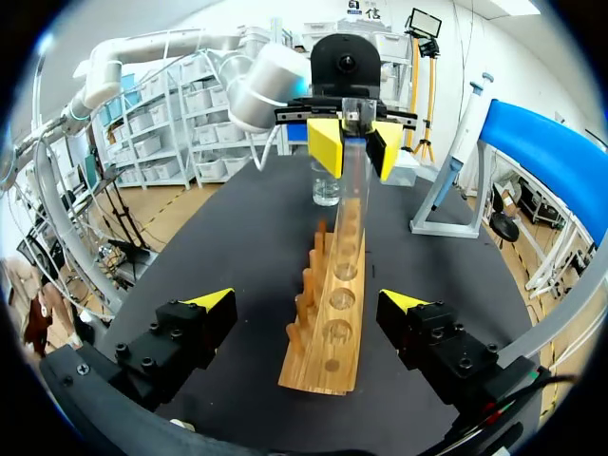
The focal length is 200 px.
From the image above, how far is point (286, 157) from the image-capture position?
2.313 feet

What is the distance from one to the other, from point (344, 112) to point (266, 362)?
0.241 metres

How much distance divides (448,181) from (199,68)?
7.727 feet

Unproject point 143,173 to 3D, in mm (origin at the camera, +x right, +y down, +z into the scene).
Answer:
(-2717, -801, 2425)

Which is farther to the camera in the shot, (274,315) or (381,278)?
(381,278)

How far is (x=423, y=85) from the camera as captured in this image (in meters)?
1.538

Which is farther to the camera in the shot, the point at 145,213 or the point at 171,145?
the point at 171,145

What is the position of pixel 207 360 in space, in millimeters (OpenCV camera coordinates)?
(-42, 58, 61)

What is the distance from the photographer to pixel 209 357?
6.3cm

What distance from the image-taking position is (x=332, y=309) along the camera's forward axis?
0.481 ft

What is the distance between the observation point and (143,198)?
2.297 m

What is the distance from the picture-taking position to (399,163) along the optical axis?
45.9 centimetres

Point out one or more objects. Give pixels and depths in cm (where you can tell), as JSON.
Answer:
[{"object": "pipette", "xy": [465, 142], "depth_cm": 19.0}, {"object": "glass beaker", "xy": [325, 185]}, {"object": "blue stand", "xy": [546, 142]}]

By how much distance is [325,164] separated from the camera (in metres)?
0.115

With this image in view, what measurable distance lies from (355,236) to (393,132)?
7.5 centimetres

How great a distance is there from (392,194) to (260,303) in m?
0.386

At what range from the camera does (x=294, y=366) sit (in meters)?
0.164

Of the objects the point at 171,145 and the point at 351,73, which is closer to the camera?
the point at 351,73
